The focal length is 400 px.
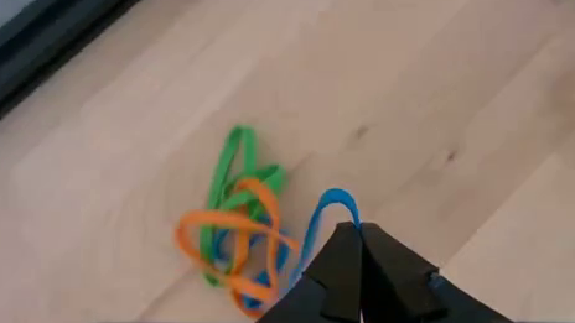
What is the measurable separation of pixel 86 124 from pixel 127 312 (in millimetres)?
95

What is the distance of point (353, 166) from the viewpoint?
209 millimetres

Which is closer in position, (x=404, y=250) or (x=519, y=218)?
(x=404, y=250)

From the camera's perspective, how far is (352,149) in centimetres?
20.9

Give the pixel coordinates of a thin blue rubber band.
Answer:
(335,193)

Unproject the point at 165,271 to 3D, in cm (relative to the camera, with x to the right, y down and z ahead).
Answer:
(-6.0, 5.5, 20.3)

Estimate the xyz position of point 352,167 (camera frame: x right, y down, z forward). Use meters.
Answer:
(0.034, 0.003, 0.209)

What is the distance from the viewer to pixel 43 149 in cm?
20.4

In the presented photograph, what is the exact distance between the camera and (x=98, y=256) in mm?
202

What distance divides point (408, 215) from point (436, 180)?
0.082 feet

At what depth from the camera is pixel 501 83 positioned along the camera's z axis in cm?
21.3

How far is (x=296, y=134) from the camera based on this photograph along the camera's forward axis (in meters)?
0.208

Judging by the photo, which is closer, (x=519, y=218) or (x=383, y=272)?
(x=383, y=272)

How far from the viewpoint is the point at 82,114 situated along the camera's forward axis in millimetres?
206

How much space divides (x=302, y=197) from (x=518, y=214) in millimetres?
120

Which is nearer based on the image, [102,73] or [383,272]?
[383,272]

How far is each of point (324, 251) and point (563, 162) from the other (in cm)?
19.5

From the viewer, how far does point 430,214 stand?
0.684 feet
